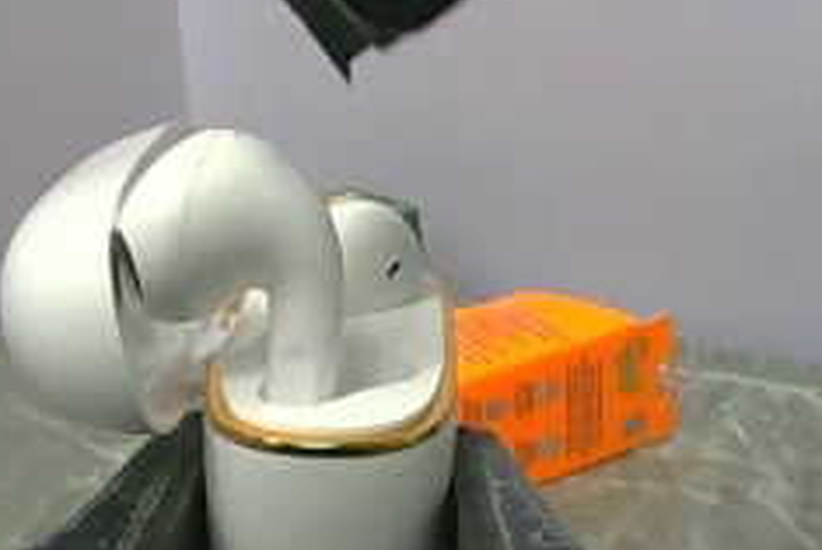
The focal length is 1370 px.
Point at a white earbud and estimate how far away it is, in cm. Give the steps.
Pixel: (218, 218)
Edges: (140, 180), (338, 324)
Span in pixels = √((338 - 140)² + (324 - 180)²) = 245 px
Physical span ≈ 2.0 cm
Distance from the camera = focal length · physical span / span in pixels = 1370 · 2.0 / 245 = 11.2 cm
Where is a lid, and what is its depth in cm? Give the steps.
Pixel: (117, 369)
Edges: (87, 161), (126, 428)
Span in pixels = √((126 - 87)² + (428 - 161)²) = 270 px
Physical span ≈ 2.3 cm
Distance from the camera = focal length · physical span / span in pixels = 1370 · 2.3 / 270 = 11.7 cm
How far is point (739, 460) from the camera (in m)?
0.671
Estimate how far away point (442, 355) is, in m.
0.122
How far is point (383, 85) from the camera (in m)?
0.917
